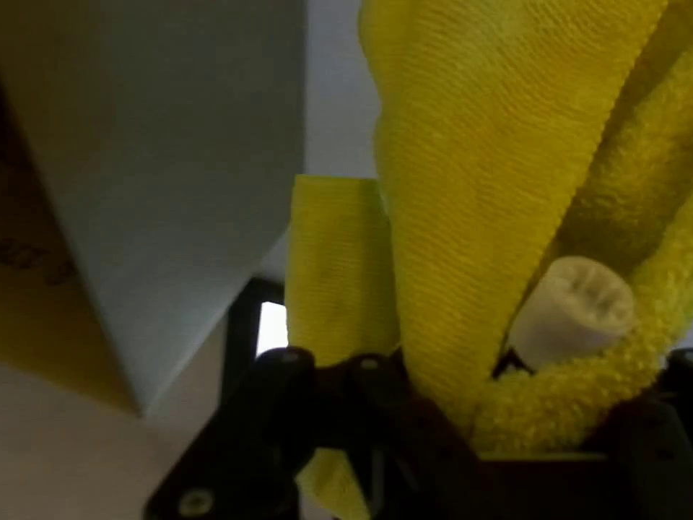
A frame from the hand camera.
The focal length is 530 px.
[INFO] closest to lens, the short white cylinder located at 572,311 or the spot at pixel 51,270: The short white cylinder located at 572,311
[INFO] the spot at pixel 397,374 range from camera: 0.122 meters
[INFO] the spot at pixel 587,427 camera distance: 0.111 meters
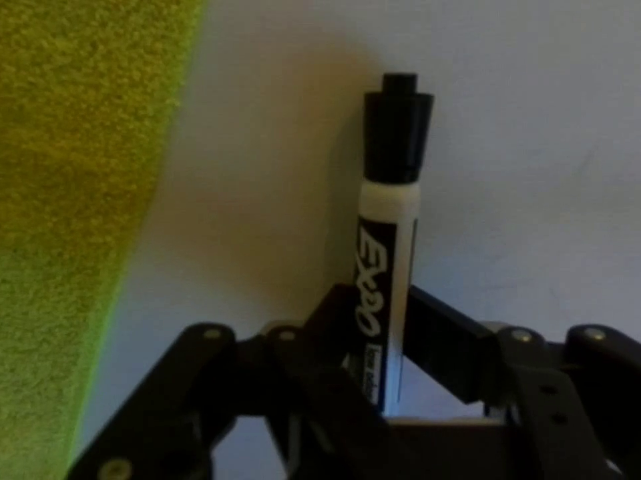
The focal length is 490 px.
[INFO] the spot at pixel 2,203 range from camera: 0.142 meters
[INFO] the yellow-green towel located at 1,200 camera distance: 0.142 meters
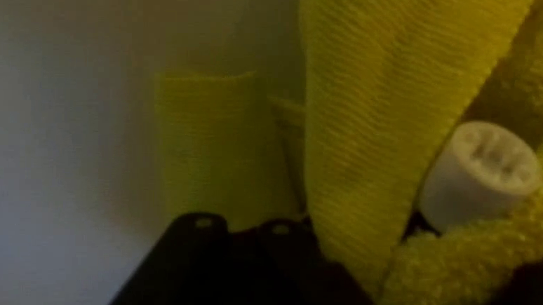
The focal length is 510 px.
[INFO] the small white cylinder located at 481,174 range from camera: 0.117 meters
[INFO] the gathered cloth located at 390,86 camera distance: 0.126 meters
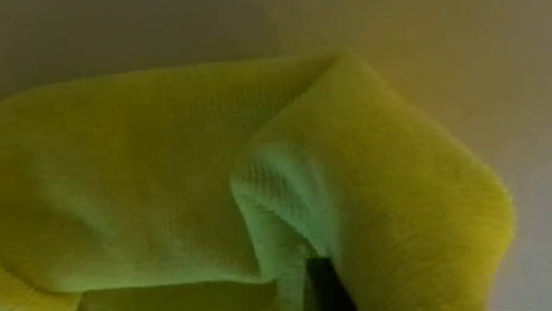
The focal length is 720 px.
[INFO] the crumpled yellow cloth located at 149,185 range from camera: 0.212 meters
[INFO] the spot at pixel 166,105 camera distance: 0.209 meters
